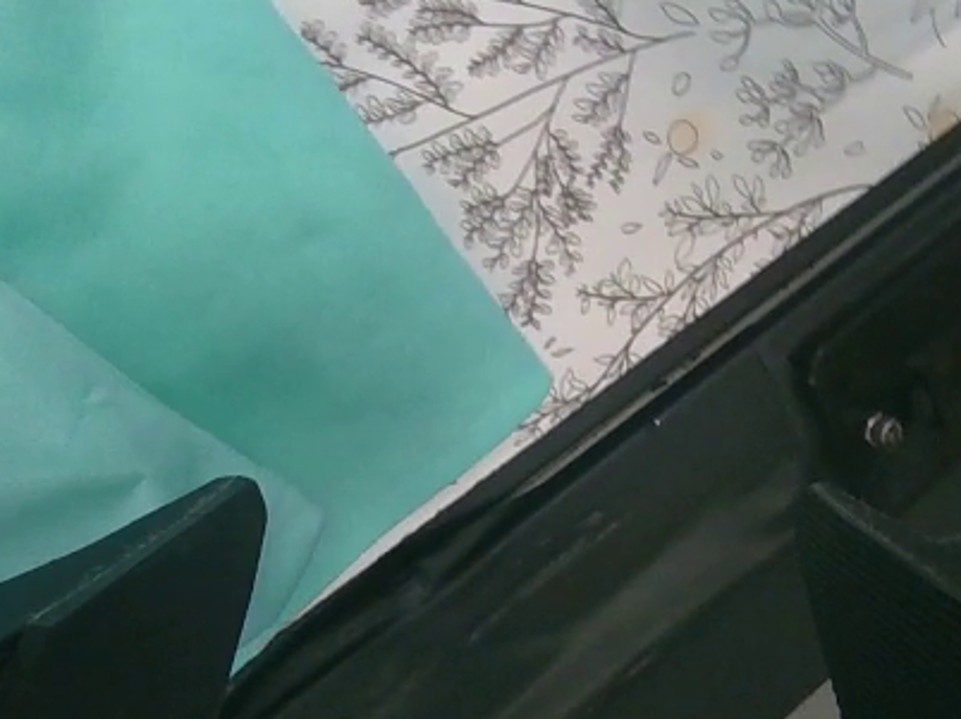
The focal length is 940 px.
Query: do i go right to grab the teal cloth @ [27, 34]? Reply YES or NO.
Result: NO
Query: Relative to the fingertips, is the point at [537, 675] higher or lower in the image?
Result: lower
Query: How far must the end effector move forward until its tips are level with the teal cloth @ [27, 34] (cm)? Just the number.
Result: 9.0
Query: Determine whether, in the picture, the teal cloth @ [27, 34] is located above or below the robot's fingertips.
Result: above
